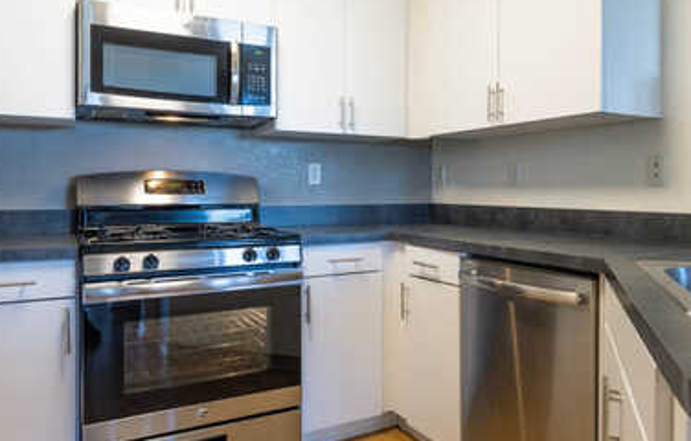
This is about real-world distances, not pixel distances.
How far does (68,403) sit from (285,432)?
2.53 ft

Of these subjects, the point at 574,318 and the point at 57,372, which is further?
the point at 57,372

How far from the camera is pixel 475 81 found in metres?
2.46

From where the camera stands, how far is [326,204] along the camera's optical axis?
3.07 meters

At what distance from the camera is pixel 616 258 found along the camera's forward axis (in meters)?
1.51

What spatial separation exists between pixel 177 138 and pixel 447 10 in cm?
137

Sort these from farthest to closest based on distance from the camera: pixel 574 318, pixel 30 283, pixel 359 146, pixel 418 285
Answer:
pixel 359 146 → pixel 418 285 → pixel 30 283 → pixel 574 318

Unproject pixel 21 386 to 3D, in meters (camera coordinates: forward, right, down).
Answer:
(2.02, -1.03, 0.53)

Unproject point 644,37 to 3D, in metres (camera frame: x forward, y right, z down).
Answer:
(1.95, 1.07, -0.65)

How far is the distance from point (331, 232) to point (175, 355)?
793mm

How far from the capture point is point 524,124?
2234 millimetres

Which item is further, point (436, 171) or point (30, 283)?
point (436, 171)

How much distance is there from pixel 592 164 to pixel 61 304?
80.3 inches

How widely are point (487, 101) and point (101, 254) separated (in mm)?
1565

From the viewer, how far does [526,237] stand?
2212mm

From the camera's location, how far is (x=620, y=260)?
4.86 feet

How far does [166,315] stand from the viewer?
6.98 ft

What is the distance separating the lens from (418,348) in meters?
2.40

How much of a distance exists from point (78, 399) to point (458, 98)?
187 centimetres

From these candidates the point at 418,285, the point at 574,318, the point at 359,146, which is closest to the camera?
the point at 574,318

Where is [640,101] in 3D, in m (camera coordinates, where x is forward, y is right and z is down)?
(1.96, 1.05, -0.42)

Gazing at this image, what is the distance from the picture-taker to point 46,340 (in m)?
2.04

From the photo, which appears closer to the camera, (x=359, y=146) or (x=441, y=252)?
(x=441, y=252)
